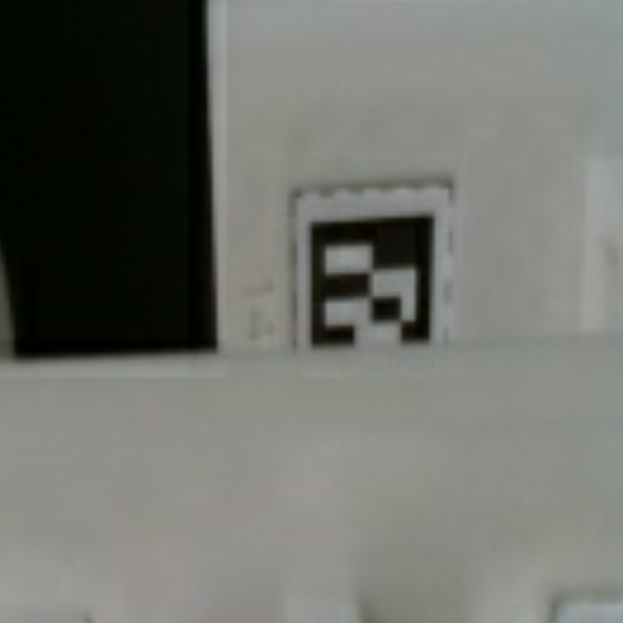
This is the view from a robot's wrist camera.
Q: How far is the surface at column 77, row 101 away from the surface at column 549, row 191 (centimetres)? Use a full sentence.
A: A string stretched from the surface at column 77, row 101 to the surface at column 549, row 191 would measure 7.7 cm.
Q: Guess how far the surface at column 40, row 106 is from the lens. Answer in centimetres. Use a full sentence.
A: Measured from the camera, the surface at column 40, row 106 is 12.2 cm away.
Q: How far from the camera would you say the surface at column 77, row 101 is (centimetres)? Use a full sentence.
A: From the lens, the surface at column 77, row 101 is about 12.3 cm away.
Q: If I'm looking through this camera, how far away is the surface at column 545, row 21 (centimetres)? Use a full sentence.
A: The distance between the camera and the surface at column 545, row 21 comes out to 11.7 cm.
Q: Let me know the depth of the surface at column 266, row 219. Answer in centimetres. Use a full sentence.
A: The picture puts the surface at column 266, row 219 at a depth of 11.8 cm.
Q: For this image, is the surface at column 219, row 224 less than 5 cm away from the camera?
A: no
